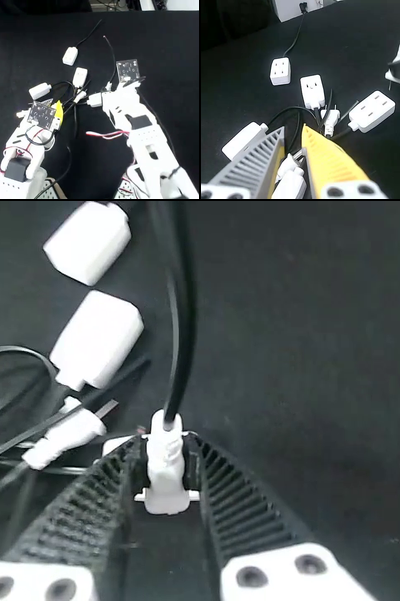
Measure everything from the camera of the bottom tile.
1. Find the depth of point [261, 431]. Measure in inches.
Maybe 7.8 in.
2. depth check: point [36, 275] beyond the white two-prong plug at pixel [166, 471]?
yes
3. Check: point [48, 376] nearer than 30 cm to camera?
yes
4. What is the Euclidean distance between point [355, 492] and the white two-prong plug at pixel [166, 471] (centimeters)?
Somewhere around 11.2 cm.
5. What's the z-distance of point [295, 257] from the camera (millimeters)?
It's about 231 mm away.
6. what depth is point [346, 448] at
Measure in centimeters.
19.1 cm, roughly.
